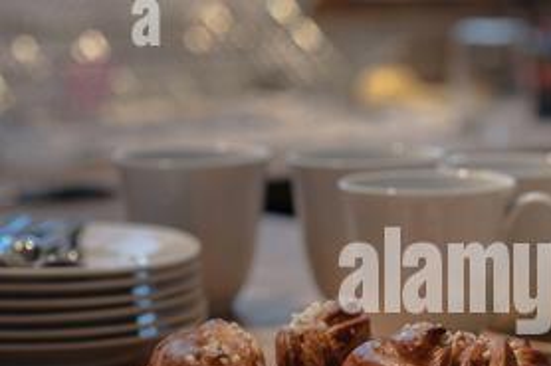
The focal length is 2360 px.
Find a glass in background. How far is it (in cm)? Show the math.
Position in the image: (492, 78)
Opposite edges: (488, 18), (496, 145)
Span in pixels = √((496 - 488)² + (145 - 18)²) = 127 px
Real span ≈ 12.9 cm
Distance from the camera = focal length · real span / span in pixels = 2360 · 12.9 / 127 = 239.7 cm
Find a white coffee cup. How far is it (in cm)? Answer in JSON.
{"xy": [437, 228], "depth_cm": 125.2}
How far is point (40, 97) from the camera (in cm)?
227.6
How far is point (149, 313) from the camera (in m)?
1.261
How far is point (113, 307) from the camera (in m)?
1.251
